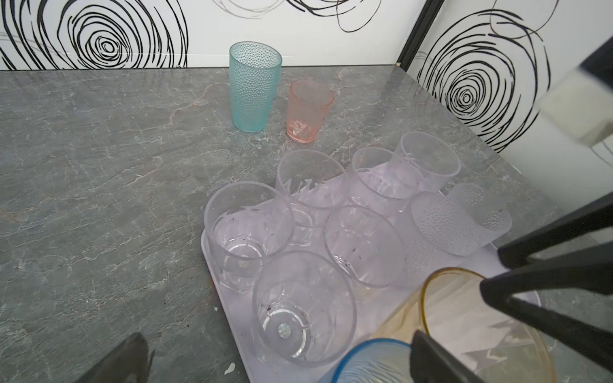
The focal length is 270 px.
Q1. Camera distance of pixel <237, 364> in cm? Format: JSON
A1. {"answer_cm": 25.6}

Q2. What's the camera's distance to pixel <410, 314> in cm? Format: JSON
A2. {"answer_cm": 19.4}

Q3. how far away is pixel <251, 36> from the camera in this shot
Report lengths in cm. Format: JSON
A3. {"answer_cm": 60.1}

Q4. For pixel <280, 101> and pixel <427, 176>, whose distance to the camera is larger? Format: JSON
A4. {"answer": "pixel <280, 101>"}

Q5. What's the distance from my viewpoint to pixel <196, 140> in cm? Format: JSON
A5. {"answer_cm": 42.0}

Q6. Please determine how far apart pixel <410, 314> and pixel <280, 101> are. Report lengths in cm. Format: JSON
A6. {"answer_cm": 44.9}

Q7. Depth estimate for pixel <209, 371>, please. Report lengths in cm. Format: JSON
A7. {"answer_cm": 24.6}

